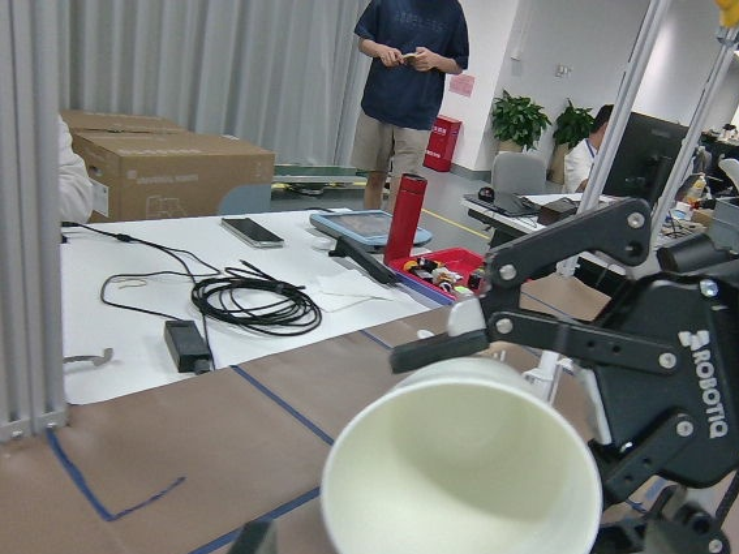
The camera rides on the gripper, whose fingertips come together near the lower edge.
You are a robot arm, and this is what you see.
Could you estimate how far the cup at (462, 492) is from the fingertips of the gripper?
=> 7.8 cm
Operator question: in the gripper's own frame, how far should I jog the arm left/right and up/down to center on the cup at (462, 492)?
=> right by 0.3 cm, down by 2.1 cm
